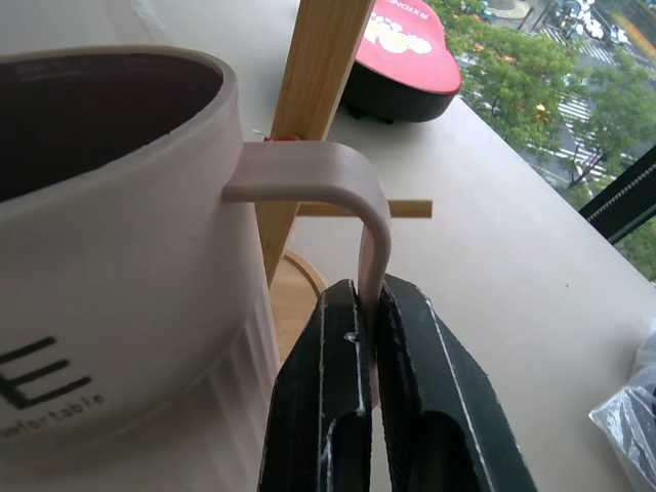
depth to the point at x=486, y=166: 0.492 metres.
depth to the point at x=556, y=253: 0.428 metres.
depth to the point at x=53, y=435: 0.068 metres.
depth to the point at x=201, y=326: 0.078 metres.
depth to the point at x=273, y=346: 0.113 metres.
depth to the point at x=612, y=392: 0.326 metres.
